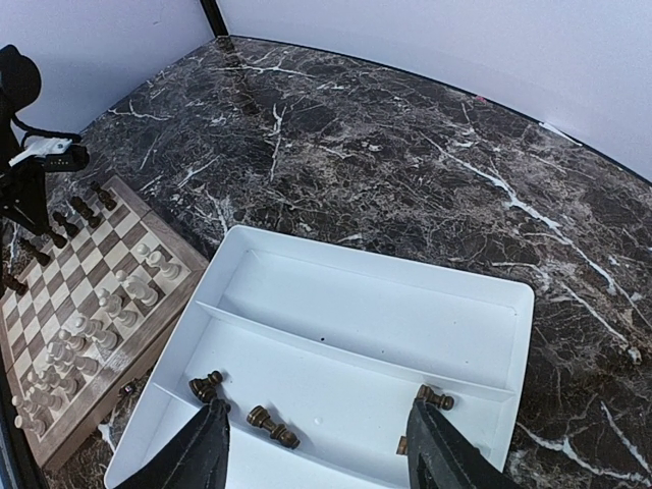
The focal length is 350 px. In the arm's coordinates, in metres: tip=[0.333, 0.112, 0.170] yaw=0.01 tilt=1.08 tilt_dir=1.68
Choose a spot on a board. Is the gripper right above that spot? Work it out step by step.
Board: at (83, 269)
Where the gripper would land: (360, 445)
Error right in the image ≈ -0.312 m
Error up in the image ≈ 0.170 m
Image right, in the arm's axes = (cos(yaw), sin(yaw)) = (cos(0.01), sin(0.01)) = (1.000, 0.010)
Image up, in the arm's axes = (-sin(yaw), cos(yaw)) = (-0.010, 1.000)
Move = error right × image right + error up × image up = -0.312 × (1.000, 0.010) + 0.170 × (-0.010, 1.000) = (-0.314, 0.167) m
New position = tip + move = (0.333, 0.112) + (-0.314, 0.167) = (0.019, 0.279) m
Distance to move = √((-0.314)² + 0.167²) = 0.356 m
Lined up (within 0.02 m)? 0.356 ≥ 0.02, so no
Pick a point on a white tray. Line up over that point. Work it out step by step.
White tray: at (327, 335)
Where the gripper would land: (360, 445)
Error right in the image ≈ -0.022 m
Error up in the image ≈ 0.089 m
Image right, in the arm's axes = (cos(yaw), sin(yaw)) = (cos(0.01), sin(0.01)) = (1.000, 0.010)
Image up, in the arm's axes = (-sin(yaw), cos(yaw)) = (-0.010, 1.000)
Move = error right × image right + error up × image up = -0.022 × (1.000, 0.010) + 0.089 × (-0.010, 1.000) = (-0.023, 0.089) m
New position = tip + move = (0.333, 0.112) + (-0.023, 0.089) = (0.310, 0.201) m
Distance to move = √((-0.023)² + 0.089²) = 0.092 m
Lined up to begin with (within 0.02 m)? 0.092 ≥ 0.02, so no
